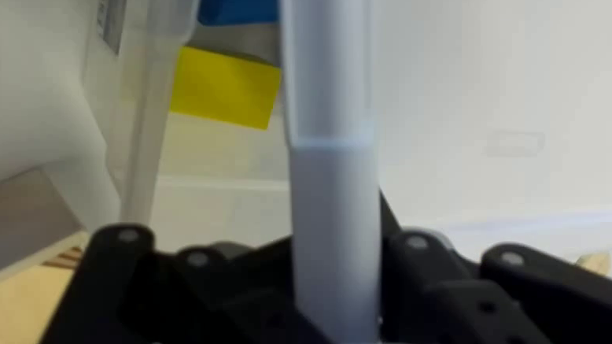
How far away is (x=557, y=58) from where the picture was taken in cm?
42.4

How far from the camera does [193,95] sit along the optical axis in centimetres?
24.9

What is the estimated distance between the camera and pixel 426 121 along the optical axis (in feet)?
1.217

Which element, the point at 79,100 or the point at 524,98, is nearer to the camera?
the point at 79,100

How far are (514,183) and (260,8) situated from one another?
0.965 ft

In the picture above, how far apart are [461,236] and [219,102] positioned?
0.837 ft

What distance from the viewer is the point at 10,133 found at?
22.2cm

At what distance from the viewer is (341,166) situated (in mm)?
118

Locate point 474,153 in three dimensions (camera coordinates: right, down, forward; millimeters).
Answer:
(115, -13, 416)

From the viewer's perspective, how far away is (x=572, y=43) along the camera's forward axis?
42.8cm

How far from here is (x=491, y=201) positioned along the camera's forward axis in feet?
1.488

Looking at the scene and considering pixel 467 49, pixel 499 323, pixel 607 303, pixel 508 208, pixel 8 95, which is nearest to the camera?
pixel 499 323

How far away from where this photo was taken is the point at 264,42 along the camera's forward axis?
0.270 m

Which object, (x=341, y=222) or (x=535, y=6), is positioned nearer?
(x=341, y=222)

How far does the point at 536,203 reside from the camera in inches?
19.55

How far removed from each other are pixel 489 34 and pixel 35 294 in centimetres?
29.9

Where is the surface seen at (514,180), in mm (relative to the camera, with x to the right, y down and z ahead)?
(157, 6, 462)

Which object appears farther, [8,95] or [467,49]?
[467,49]

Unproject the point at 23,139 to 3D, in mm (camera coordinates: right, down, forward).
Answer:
(-116, -13, 227)

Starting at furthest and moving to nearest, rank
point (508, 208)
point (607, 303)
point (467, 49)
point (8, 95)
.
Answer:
point (508, 208), point (467, 49), point (8, 95), point (607, 303)

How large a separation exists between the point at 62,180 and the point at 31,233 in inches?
2.07

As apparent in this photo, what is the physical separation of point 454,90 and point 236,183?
0.158 metres

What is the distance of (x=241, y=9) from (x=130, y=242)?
0.136m
